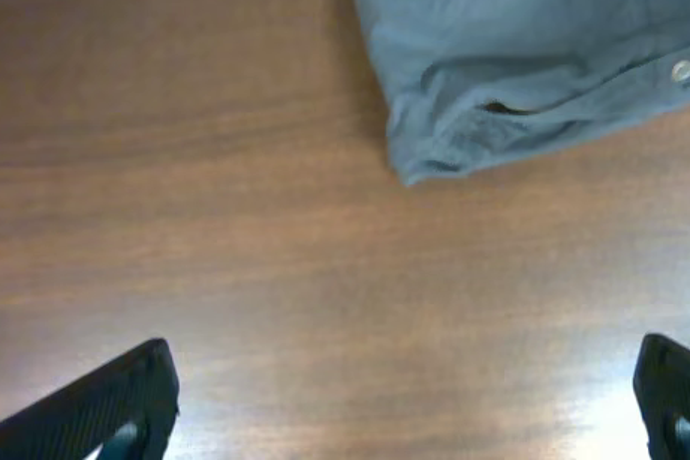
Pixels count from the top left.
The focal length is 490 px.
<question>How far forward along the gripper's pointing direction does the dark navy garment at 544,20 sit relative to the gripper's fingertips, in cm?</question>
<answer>Something like 31.2 centimeters.</answer>
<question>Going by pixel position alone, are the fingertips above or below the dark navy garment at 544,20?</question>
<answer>The fingertips appear below the dark navy garment at 544,20 in the camera image.</answer>
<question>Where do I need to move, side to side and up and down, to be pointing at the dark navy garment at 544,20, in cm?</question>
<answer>Correction is 10.0 centimeters to the right and 2.8 centimeters up.</answer>
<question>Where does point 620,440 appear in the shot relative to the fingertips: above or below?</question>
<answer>Point 620,440 appears below the fingertips in the shot.</answer>
